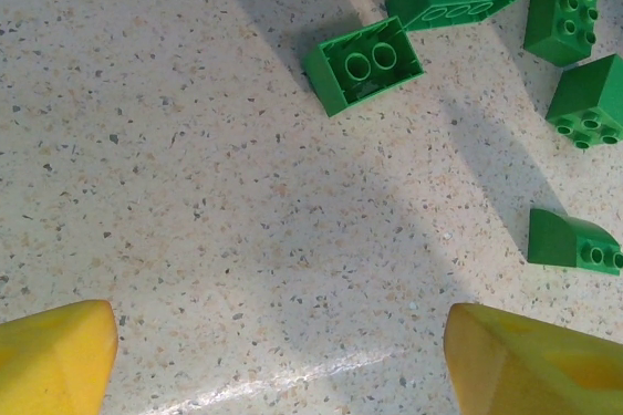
> To get the green brick located at (559, 35) more centred, should the arm rotate the camera a bit left?
no
> To spot the green brick located at (559, 35) near the beginning of an edge-to-edge sweep of the photo, should the sweep begin at the left or right edge?
right
